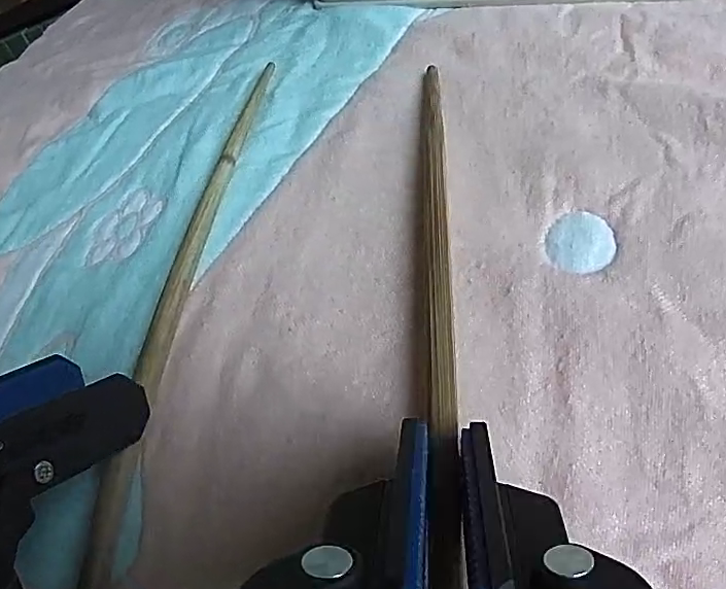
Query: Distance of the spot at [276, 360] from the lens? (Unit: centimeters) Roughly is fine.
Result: 17
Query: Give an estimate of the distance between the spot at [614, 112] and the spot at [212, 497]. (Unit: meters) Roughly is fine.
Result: 0.16
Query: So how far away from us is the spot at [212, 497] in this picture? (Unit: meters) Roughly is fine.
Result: 0.15
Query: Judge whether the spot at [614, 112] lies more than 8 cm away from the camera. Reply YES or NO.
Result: YES
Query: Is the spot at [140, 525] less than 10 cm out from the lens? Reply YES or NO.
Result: NO
